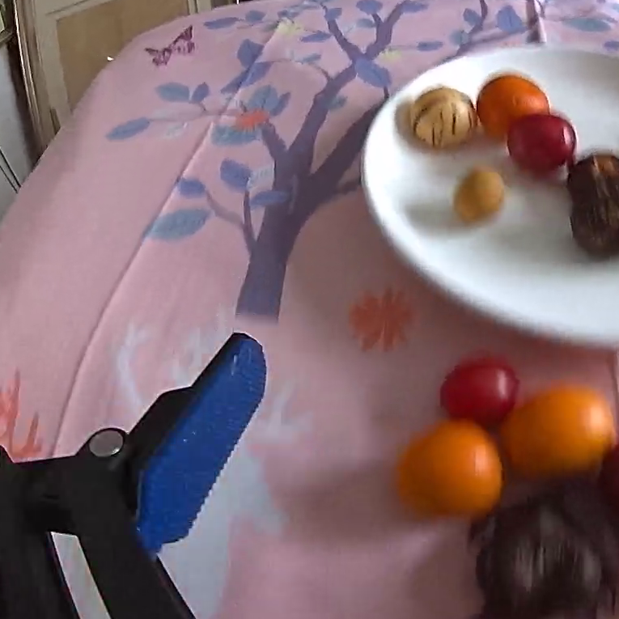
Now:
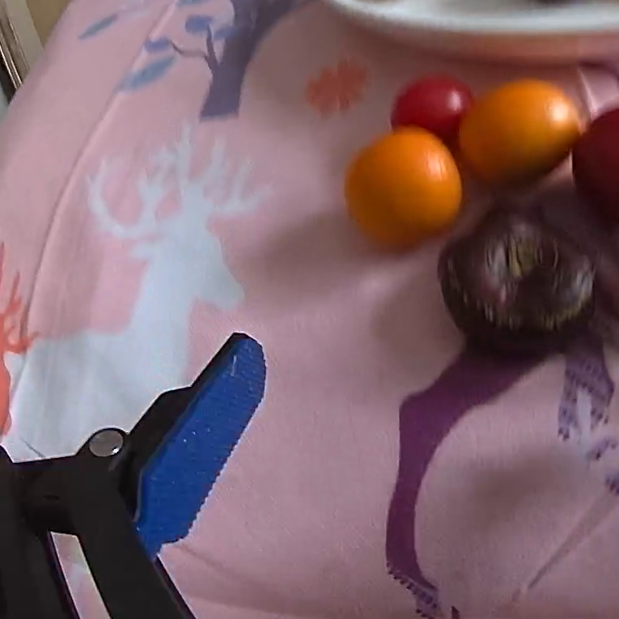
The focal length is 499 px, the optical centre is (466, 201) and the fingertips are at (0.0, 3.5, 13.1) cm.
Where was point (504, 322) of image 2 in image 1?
[525, 604]
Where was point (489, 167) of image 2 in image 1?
[528, 468]
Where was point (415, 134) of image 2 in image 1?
[465, 429]
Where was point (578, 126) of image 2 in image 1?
[611, 435]
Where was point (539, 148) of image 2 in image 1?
[574, 456]
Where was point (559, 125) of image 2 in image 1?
[595, 434]
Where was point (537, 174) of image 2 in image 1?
[567, 470]
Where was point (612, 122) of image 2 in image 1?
out of view
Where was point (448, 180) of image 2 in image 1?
[491, 474]
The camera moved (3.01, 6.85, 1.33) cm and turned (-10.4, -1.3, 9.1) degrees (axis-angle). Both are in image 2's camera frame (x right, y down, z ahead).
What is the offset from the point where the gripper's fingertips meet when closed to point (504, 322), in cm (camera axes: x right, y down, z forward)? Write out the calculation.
Match in image 1: (525, 604)
Lens distortion: too large to triangulate
Estimated depth: about 12.4 cm
Right of the camera = (x - centre x) * depth / focal length = (504 - 466) * 12.4 / 499 = 0.9 cm
Down from the camera = (y - centre y) * depth / focal length = (322 - 201) * 12.4 / 499 = 3.0 cm
From the fingertips = (right, down, depth) - fingertips = (0.9, 3.0, 12.4) - (0.0, 3.5, 13.1) = (0.9, -0.5, -0.7) cm
Between the fingers? yes
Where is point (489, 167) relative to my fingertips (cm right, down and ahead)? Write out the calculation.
Match in image 1: (528, 468)
Lens distortion: too large to triangulate
Estimated depth: about 15.7 cm
Right of the camera = (x - centre x) * depth / focal length = (489 - 466) * 15.7 / 499 = 0.7 cm
Down from the camera = (y - centre y) * depth / focal length = (167 - 201) * 15.7 / 499 = -1.1 cm
From the fingertips = (right, down, depth) - fingertips = (0.7, -1.1, 15.7) - (0.0, 3.5, 13.1) = (0.7, -4.6, 2.6) cm
Between the fingers? no
